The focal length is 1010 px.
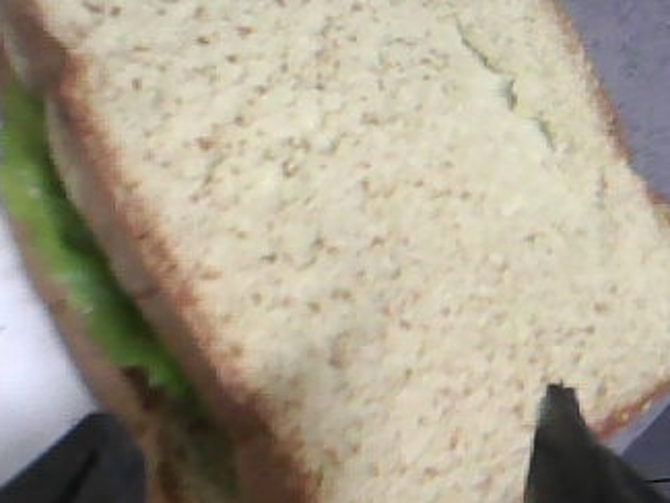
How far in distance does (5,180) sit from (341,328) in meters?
0.067

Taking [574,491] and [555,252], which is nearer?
[574,491]

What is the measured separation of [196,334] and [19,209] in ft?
0.155

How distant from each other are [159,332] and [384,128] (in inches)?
2.14

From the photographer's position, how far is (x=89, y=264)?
0.601ft

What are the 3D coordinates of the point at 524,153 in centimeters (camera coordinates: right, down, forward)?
(3.7, -1.9, 19.9)

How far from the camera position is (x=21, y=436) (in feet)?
0.620

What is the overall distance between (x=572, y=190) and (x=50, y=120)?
0.332 ft

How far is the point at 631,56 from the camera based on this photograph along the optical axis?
369 mm

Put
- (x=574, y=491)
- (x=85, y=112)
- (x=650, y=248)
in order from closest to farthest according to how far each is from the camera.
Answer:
(x=574, y=491)
(x=85, y=112)
(x=650, y=248)

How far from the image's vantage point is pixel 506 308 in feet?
0.619

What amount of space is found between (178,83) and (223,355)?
4.5 cm

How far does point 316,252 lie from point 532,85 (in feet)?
0.211

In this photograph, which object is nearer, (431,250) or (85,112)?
(85,112)

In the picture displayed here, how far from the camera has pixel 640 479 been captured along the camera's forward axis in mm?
98

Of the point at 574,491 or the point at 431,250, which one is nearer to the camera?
the point at 574,491

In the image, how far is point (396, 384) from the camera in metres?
0.173

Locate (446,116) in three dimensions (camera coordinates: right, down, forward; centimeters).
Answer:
(2.1, -2.6, 19.1)

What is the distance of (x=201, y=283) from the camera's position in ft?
0.528

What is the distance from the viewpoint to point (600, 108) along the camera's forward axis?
213 millimetres

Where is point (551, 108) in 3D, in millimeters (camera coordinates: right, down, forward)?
(44, -29, 206)

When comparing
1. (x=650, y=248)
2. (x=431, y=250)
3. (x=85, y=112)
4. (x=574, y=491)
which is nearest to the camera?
(x=574, y=491)

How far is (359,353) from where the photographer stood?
0.562 ft
